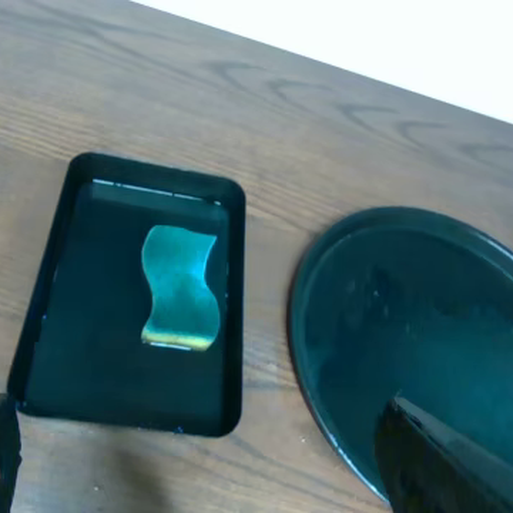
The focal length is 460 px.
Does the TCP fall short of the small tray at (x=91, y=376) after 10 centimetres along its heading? Yes
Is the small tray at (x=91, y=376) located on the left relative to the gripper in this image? Yes
